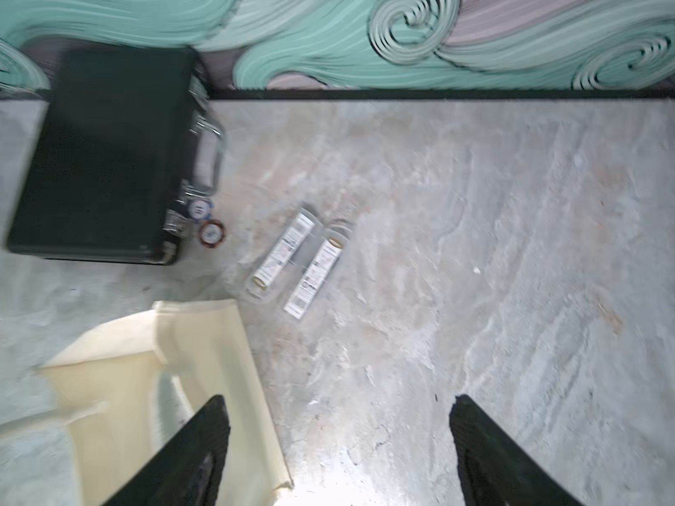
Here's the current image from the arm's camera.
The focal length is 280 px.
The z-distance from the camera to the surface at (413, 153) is 44.1 cm.
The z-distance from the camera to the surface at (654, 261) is 39.7 cm.
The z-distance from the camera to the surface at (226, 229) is 41.7 cm.
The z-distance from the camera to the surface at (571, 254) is 40.1 cm.
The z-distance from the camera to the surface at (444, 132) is 45.0 cm.
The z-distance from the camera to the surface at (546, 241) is 40.7 cm.
